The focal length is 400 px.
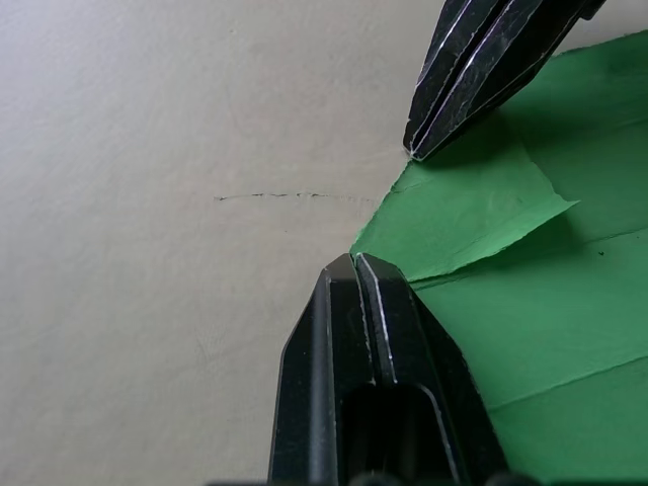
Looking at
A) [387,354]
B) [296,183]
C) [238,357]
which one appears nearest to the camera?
[387,354]

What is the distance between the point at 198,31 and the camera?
0.160 meters

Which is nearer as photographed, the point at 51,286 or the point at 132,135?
the point at 51,286

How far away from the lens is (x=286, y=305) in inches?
4.09

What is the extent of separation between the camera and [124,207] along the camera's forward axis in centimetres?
11.9

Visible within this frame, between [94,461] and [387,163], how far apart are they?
0.355 ft

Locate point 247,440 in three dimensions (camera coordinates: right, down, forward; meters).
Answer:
(-0.017, 0.045, 0.088)

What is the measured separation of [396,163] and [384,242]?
0.099 ft

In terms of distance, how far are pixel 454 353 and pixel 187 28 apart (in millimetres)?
162

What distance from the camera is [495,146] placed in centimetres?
12.6

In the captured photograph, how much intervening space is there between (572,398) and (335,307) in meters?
0.063

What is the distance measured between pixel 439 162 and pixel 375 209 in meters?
0.027

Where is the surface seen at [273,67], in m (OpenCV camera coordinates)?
(-0.019, -0.065, 0.149)

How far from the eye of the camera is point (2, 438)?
8.9 centimetres

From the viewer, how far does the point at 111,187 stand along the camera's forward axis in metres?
0.123

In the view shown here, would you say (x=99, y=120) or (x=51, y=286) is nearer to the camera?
(x=51, y=286)

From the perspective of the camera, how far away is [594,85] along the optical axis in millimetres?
135

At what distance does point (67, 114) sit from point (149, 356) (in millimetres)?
96

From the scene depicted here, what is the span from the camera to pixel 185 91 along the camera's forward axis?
0.143 meters

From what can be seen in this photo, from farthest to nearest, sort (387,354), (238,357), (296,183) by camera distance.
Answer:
(296,183), (238,357), (387,354)

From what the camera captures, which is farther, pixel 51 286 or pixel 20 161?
pixel 20 161

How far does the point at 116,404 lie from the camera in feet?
0.303

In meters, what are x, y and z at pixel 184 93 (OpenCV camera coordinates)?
(-0.050, -0.053, 0.142)
